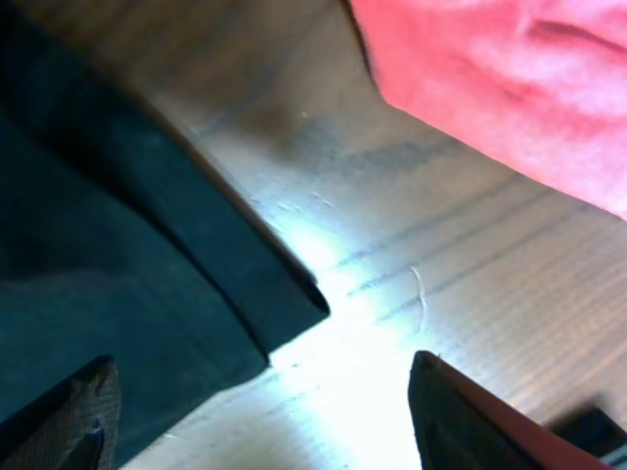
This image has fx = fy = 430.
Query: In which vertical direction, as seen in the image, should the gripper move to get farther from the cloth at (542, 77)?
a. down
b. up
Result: a.
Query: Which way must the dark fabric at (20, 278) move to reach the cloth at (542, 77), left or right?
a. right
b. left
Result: a.
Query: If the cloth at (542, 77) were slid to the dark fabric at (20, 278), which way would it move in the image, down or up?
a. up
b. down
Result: b.
